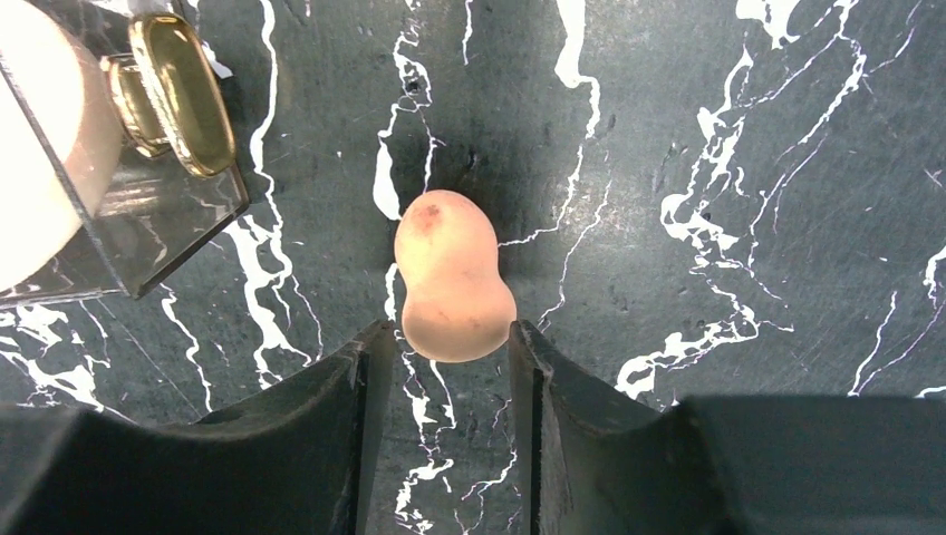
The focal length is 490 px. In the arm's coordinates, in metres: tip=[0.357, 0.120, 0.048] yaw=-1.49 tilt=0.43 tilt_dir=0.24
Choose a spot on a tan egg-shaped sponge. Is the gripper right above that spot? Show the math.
Tan egg-shaped sponge: pixel (452, 273)
Going straight down, the gripper lands at: (449, 323)
Error right in the picture ≈ 0.001 m
Error up in the picture ≈ 0.015 m
Picture right, in the arm's axes = (cos(yaw), sin(yaw)) = (cos(-1.49), sin(-1.49)) = (0.081, -0.997)
Picture up, in the arm's axes = (-sin(yaw), cos(yaw)) = (0.997, 0.081)
Move = error right × picture right + error up × picture up = 0.001 × (0.081, -0.997) + 0.015 × (0.997, 0.081) = (0.015, 0.000) m
New position = tip + move = (0.357, 0.120) + (0.015, 0.000) = (0.372, 0.120) m
Distance to move = √(0.015² + 0.000²) = 0.015 m
Lined up (within 0.02 m)? 0.015 < 0.02, so yes
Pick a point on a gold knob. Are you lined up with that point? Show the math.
Gold knob: pixel (184, 89)
Going straight down, the gripper lands at: (449, 323)
Error right in the picture ≈ -0.063 m
Error up in the picture ≈ 0.069 m
Picture right, in the arm's axes = (cos(yaw), sin(yaw)) = (cos(-1.49), sin(-1.49)) = (0.081, -0.997)
Picture up, in the arm's axes = (-sin(yaw), cos(yaw)) = (0.997, 0.081)
Move = error right × picture right + error up × picture up = -0.063 × (0.081, -0.997) + 0.069 × (0.997, 0.081) = (0.064, 0.068) m
New position = tip + move = (0.357, 0.120) + (0.064, 0.068) = (0.421, 0.188) m
Distance to move = √(0.064² + 0.068²) = 0.093 m
Lined up (within 0.02 m)? 0.093 ≥ 0.02, so no
